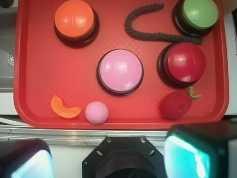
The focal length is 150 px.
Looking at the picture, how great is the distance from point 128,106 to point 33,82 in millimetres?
188

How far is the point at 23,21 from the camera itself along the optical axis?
0.285 meters

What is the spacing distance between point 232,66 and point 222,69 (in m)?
0.040

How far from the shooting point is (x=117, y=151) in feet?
0.843

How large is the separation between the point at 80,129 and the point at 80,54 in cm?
14.2

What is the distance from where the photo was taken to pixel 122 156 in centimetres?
23.2

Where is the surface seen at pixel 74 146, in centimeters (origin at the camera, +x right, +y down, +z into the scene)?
(-8.1, 10.7, 27.6)

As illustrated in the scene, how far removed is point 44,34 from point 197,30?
29.3 centimetres

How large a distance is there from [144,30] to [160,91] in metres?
0.125

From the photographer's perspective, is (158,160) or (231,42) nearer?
(158,160)

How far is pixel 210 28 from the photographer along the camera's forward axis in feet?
0.941

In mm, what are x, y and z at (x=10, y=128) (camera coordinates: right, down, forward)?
(-209, 75, 273)

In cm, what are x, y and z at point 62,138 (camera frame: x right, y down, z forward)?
(-10.4, 9.1, 27.5)

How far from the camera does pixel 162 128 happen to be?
0.929 feet

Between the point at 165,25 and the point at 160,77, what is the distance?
0.351 ft

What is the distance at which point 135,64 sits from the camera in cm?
26.6

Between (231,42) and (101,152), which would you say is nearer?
(101,152)

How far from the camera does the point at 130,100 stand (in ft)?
0.957

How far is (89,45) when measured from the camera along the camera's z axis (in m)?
0.295

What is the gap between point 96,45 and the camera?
29.6cm
